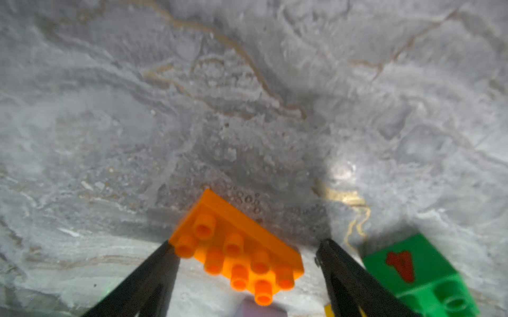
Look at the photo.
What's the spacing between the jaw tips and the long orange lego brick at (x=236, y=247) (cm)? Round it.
2 cm.
